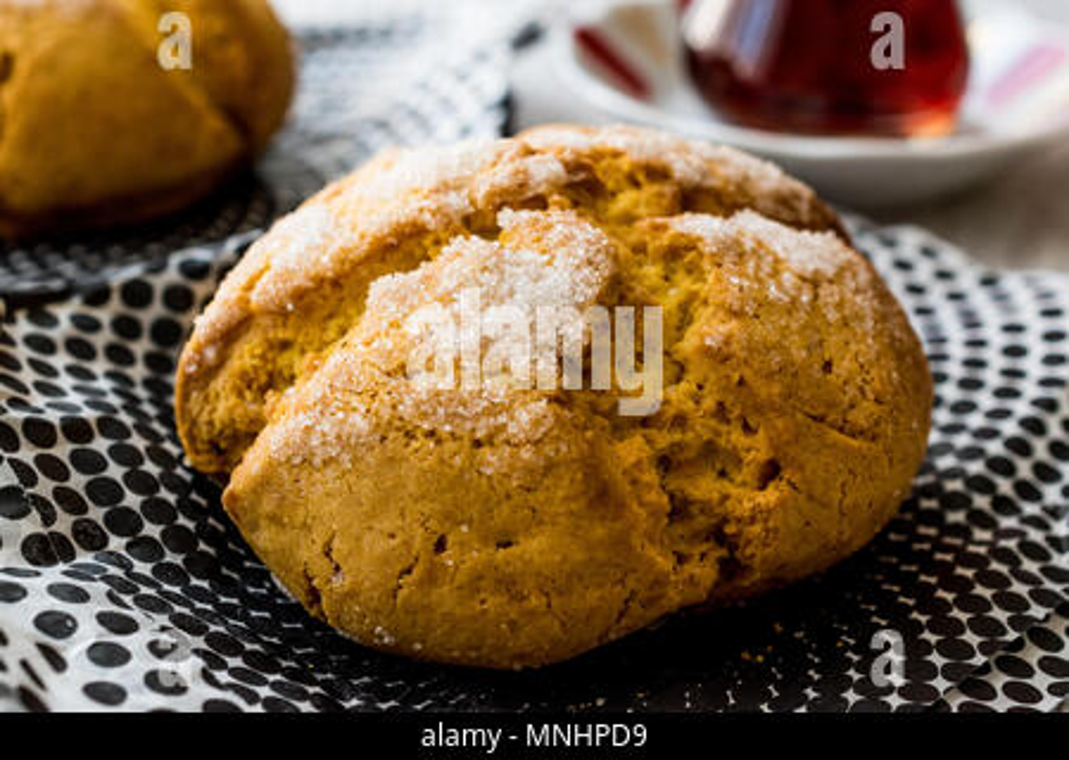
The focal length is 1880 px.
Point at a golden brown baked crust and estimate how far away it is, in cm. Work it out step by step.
Pixel: (557, 464)
Edges: (179, 421), (920, 371)
Size in the image = √((920 − 179)² + (421 − 371)²) = 743 px
Real size ≈ 9.0 cm
Depth = focal length × real size ÷ size in the image = 1880 × 9.0 ÷ 743 = 22.8 cm
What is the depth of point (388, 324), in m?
0.23
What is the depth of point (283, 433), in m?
0.23
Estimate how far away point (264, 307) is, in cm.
23.5
